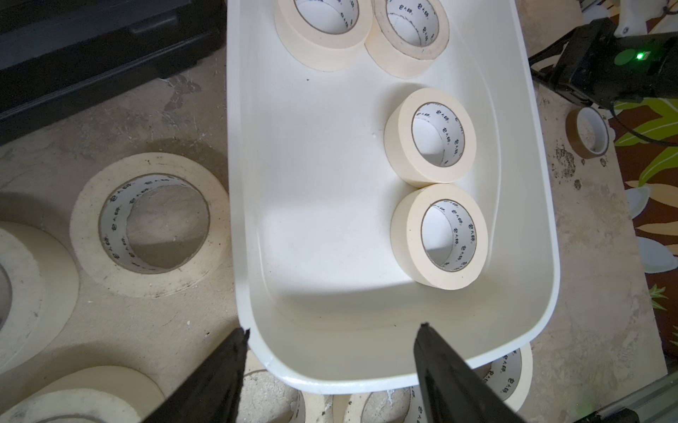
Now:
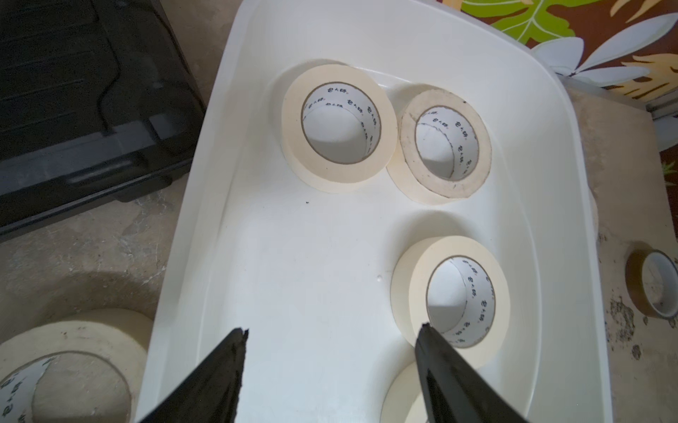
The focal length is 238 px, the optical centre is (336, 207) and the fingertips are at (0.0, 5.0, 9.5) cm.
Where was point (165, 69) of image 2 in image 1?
out of view
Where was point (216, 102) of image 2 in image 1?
out of view
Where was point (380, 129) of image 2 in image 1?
[358, 7]
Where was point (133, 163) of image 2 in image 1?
[178, 19]
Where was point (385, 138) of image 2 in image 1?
[363, 14]
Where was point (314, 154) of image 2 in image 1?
[309, 27]
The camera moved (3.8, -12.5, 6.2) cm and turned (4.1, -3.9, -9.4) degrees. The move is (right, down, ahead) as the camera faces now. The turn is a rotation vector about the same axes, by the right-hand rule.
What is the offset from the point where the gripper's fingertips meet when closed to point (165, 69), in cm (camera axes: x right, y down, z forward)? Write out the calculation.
In image 1: out of view, so can't triangulate
Estimated depth ≈ 16.0 cm
Right of the camera ≈ -11.5 cm
Down from the camera ≈ -8.8 cm
From the fingertips = (right, down, depth) − fingertips = (-11.5, -8.8, 16.0) − (0.0, 5.0, 9.5) = (-11.5, -13.8, 6.5) cm
Between the fingers? no
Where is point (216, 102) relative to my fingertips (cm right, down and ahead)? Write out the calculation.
In image 1: out of view, so can't triangulate
Estimated depth ≈ 14.9 cm
Right of the camera ≈ -7.5 cm
Down from the camera ≈ -6.2 cm
From the fingertips = (right, down, depth) − fingertips = (-7.5, -6.2, 14.9) − (0.0, 5.0, 9.5) = (-7.5, -11.2, 5.4) cm
Between the fingers? no
